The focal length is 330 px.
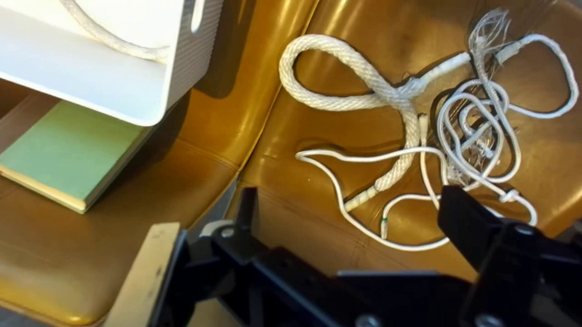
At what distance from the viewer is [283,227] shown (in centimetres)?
47.0

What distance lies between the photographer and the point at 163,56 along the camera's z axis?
1.473 ft

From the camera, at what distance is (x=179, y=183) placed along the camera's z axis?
0.433 metres

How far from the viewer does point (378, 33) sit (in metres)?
0.401

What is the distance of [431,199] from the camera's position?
0.477 metres

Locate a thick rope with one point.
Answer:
(411, 129)

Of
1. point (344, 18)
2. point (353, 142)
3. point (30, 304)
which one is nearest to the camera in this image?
point (30, 304)

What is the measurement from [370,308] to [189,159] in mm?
426

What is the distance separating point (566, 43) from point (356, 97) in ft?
0.786

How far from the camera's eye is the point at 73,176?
0.362 m

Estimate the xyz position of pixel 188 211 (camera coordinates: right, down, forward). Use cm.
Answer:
(-12.3, 5.9, 40.6)

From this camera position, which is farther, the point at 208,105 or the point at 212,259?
the point at 208,105

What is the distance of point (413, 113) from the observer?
43.3cm

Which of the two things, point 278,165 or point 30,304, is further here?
point 278,165

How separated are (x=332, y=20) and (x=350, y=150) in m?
0.173

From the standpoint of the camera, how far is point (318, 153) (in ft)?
1.558

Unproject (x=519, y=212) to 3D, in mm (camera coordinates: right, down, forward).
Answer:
(314, 68, 457)

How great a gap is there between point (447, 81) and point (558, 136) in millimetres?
154
